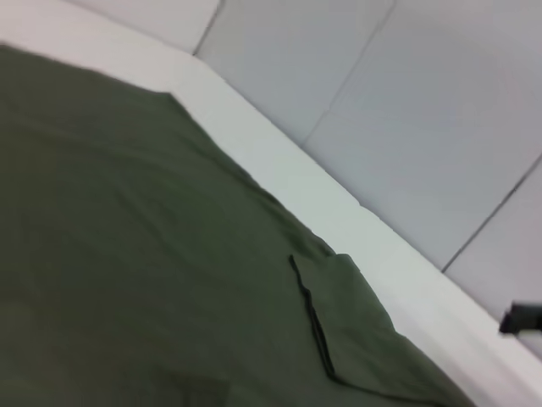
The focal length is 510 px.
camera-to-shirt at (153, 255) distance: 41.0 centimeters
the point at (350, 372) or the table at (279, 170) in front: the point at (350, 372)
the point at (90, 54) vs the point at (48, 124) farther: the point at (90, 54)
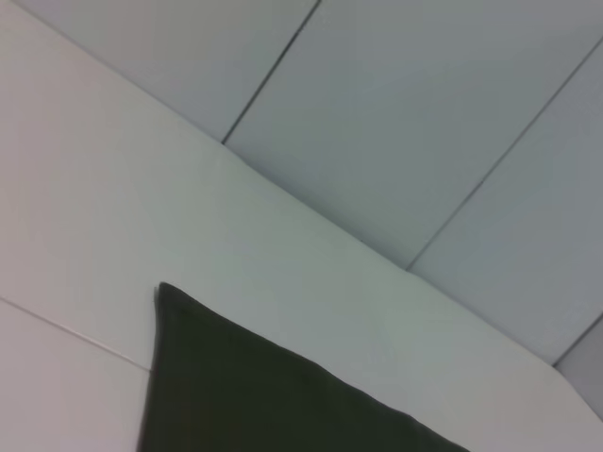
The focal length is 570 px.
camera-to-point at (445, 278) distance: 101.0 centimeters
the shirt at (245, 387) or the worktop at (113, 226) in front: the shirt
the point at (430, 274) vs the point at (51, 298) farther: the point at (430, 274)
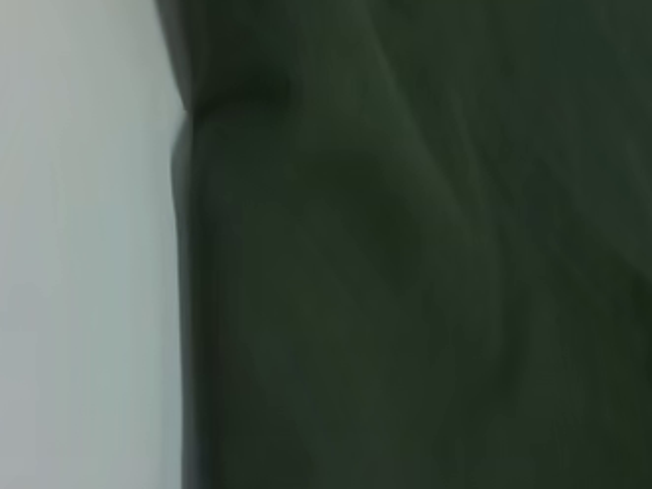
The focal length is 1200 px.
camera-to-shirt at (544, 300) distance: 28.7 centimeters
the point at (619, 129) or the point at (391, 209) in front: the point at (391, 209)
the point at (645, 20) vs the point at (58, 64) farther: the point at (645, 20)
